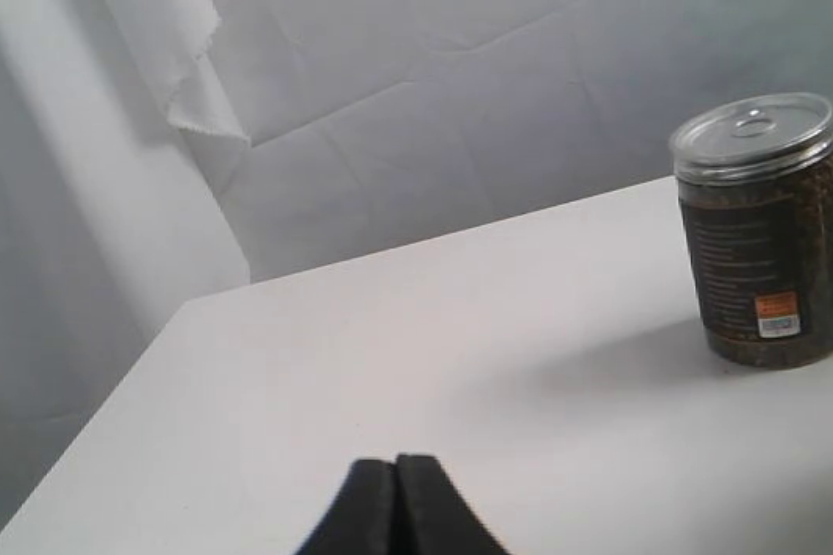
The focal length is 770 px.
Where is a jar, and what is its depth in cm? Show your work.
Location: (758, 232)
Endpoints: (750, 98), (784, 370)
Apparent size = sqrt((784 - 750)^2 + (370 - 98)^2) = 274 px
Physical size ≈ 13.4 cm
Depth = focal length * physical size / apparent size = 770 * 13.4 / 274 = 37.7 cm
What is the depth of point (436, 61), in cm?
72.5
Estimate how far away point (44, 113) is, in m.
0.709
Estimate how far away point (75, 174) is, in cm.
73.9
